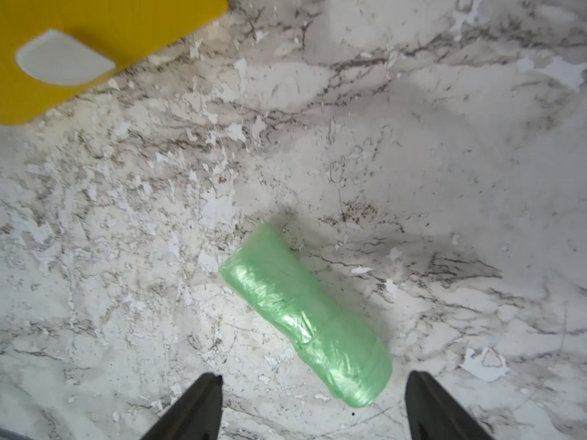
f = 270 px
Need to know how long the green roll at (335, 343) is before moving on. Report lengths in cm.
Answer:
10.4 centimetres
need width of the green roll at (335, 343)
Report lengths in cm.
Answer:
3.1 centimetres
